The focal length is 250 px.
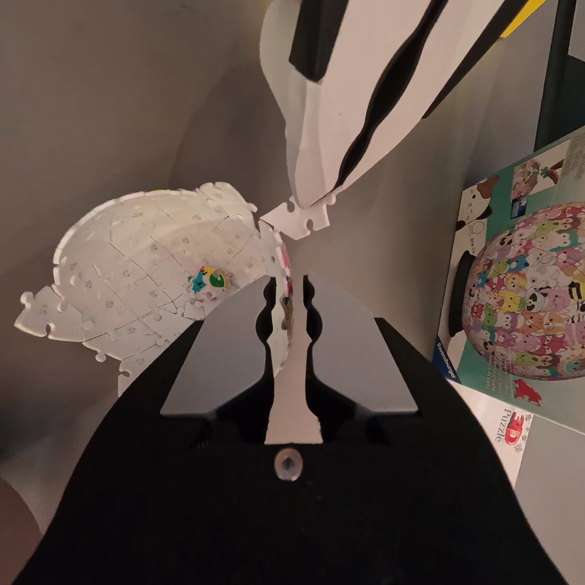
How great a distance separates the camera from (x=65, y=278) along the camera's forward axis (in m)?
0.129

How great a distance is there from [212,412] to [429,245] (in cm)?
26.0

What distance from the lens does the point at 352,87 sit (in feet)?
0.244

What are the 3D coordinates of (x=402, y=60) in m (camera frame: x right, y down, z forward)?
(0.037, -0.078, 0.084)

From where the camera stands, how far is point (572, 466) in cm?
26.4

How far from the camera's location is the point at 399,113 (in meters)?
0.094

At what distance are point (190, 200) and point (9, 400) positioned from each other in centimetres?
21.7

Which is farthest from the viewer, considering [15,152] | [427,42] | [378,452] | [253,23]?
[253,23]

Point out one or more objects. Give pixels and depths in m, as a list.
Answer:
- puzzle ball (142, 269): 0.171 m

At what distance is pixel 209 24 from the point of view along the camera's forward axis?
0.228 meters

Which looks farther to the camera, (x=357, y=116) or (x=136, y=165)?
(x=136, y=165)

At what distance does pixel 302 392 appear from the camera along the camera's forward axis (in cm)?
22.7

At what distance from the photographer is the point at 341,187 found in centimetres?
11.2

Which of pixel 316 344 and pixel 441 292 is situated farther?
pixel 441 292

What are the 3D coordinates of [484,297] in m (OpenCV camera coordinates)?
(0.161, 0.005, 0.206)

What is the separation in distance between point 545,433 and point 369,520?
0.354 m

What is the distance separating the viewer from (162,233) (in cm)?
16.9

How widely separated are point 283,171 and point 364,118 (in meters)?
0.161
